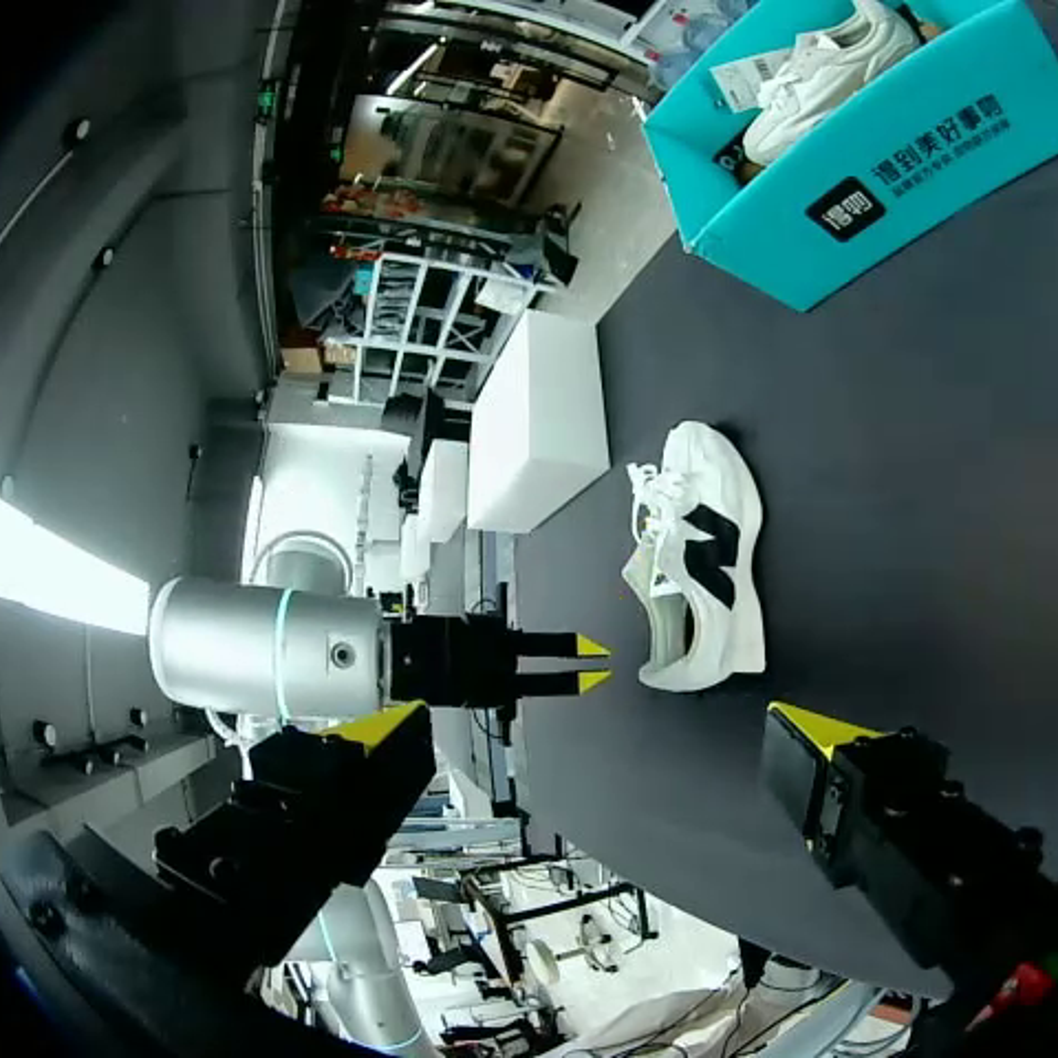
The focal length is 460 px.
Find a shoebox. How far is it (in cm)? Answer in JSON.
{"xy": [818, 208], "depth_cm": 26.7}
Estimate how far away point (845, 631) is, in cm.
35.5
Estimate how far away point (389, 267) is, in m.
2.784
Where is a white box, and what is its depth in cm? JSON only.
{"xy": [538, 450], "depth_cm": 67.6}
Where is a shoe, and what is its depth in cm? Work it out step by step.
Location: (686, 571)
Edges: (631, 557), (752, 555)
Size in pixels = sqrt((752 - 631)**2 + (557 - 555)**2) = 121 px
True size ~ 12.2 cm
Distance = focal length * true size / size in pixels = 460 * 12.2 / 121 = 46.4 cm
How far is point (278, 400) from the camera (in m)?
4.055
